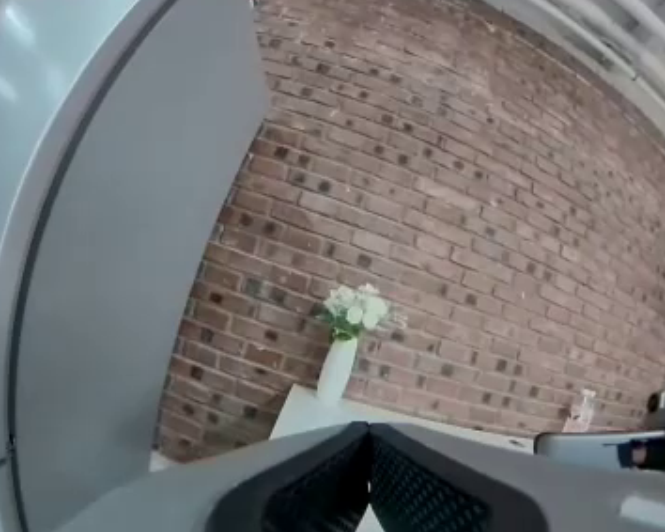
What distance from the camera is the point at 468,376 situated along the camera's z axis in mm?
803

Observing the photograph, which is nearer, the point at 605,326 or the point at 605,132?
the point at 605,326

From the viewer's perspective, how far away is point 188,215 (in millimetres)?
605

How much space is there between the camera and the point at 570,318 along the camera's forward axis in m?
0.83

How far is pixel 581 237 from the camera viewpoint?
2.841ft

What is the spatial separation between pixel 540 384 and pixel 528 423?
0.15 m

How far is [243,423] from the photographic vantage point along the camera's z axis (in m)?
0.77

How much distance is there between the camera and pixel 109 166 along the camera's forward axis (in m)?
0.34

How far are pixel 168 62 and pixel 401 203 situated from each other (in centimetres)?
68.6

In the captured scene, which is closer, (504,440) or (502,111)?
(504,440)

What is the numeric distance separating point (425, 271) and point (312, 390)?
1.608 feet

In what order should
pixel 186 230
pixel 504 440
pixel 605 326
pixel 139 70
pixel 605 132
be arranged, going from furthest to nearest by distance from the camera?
1. pixel 605 132
2. pixel 605 326
3. pixel 504 440
4. pixel 186 230
5. pixel 139 70

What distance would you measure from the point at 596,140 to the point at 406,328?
48.94 inches

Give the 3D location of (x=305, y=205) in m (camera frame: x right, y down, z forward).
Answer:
(-0.082, -0.179, 0.839)

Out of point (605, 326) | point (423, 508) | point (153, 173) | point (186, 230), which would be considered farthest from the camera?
point (605, 326)

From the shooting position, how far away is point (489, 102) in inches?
35.61

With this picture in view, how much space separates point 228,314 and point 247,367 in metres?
0.16

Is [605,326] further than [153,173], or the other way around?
[605,326]

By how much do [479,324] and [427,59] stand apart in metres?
0.99

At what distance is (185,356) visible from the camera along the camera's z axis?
2.573ft

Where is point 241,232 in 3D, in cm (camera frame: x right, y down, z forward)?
(-26.9, -10.1, 82.6)

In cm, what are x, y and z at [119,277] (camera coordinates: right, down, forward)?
(-36.3, 1.5, 43.0)

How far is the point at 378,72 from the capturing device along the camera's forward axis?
89.7 centimetres
